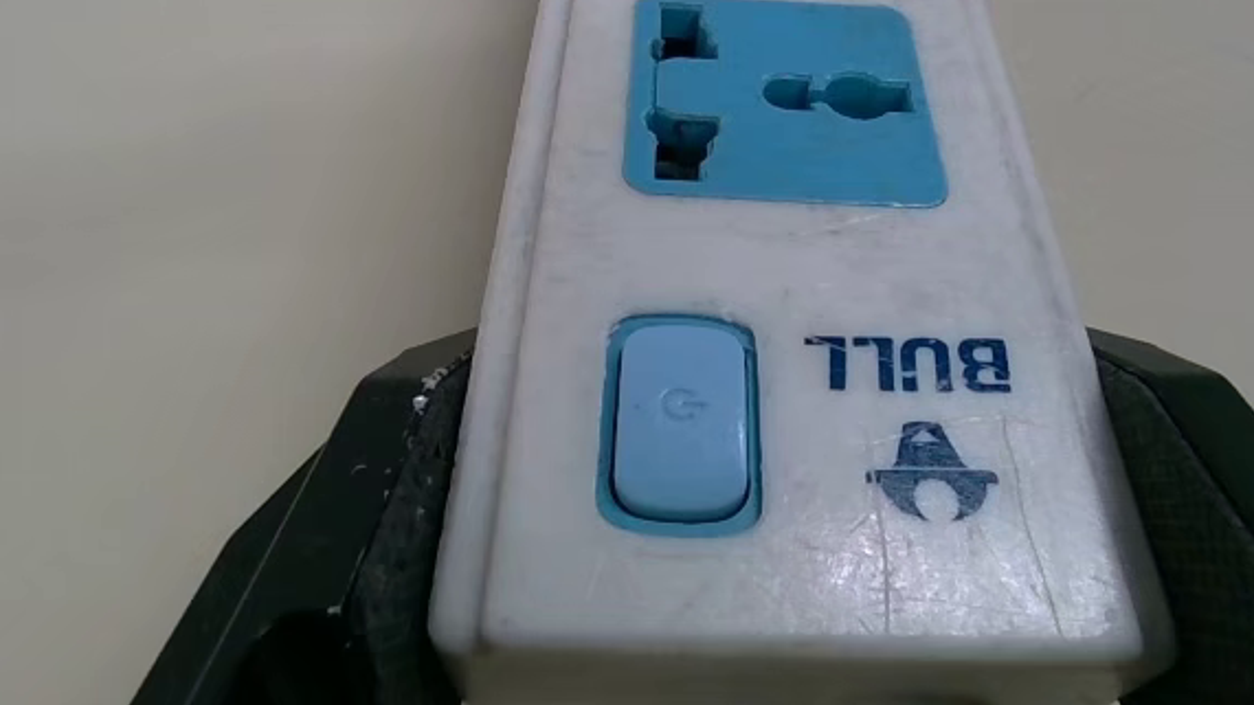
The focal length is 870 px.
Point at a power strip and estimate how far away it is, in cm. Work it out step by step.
Position in the image: (785, 150)
Edges: (478, 345), (1035, 181)
Apparent size = sqrt((1035 - 478)^2 + (345 - 181)^2) = 581 px
Real size ≈ 5.9 cm
Depth = focal length * real size / apparent size = 870 * 5.9 / 581 = 8.8 cm
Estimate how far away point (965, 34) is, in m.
0.106
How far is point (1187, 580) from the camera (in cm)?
6.5
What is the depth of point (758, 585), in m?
0.065
